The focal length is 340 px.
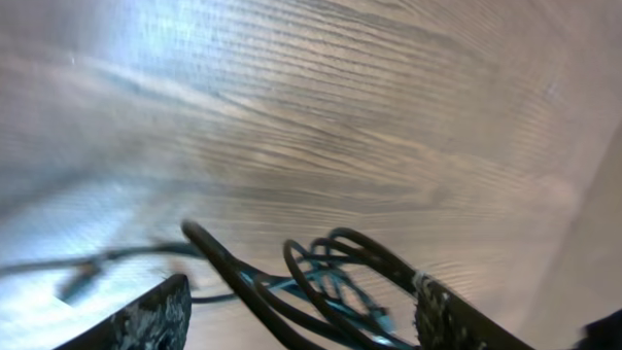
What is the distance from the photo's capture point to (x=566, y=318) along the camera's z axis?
0.742 meters

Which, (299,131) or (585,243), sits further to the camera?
(585,243)

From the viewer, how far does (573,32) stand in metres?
0.488

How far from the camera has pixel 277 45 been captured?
0.264m

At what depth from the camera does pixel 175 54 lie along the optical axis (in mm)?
228

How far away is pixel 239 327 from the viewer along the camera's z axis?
13.44 inches

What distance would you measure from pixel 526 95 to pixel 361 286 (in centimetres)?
35.7

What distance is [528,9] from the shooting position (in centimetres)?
41.5

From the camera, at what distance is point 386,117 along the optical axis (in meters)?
0.350

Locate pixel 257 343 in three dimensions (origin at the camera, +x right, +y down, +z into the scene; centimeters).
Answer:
(-5.8, 18.4, 36.2)

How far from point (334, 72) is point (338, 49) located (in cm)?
1.9

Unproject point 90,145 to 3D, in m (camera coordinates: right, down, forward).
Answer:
(-0.147, -0.019, 0.219)

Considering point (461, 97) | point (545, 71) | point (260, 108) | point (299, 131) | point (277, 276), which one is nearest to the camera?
point (260, 108)

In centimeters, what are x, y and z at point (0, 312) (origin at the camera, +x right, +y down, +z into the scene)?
(-21.2, 9.4, 22.4)

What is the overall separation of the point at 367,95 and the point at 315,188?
0.104 m

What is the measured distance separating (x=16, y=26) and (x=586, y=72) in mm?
721

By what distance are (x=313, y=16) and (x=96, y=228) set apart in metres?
0.232

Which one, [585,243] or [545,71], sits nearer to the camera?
[545,71]

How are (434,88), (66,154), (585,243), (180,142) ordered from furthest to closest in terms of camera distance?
(585,243), (434,88), (180,142), (66,154)

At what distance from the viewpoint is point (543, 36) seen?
1.479 ft

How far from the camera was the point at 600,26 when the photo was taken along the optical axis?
0.523 meters

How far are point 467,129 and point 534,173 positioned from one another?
0.788ft

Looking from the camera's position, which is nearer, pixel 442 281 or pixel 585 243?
pixel 442 281
